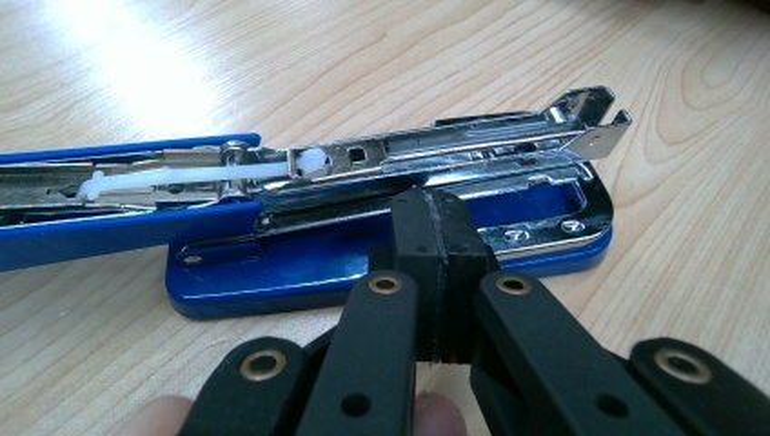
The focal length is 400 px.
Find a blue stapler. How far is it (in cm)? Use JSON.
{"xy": [267, 217], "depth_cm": 10.6}
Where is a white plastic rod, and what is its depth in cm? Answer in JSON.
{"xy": [311, 160], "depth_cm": 10.1}
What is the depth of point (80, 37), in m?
0.18
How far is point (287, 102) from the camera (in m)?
0.16
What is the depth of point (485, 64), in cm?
18.2
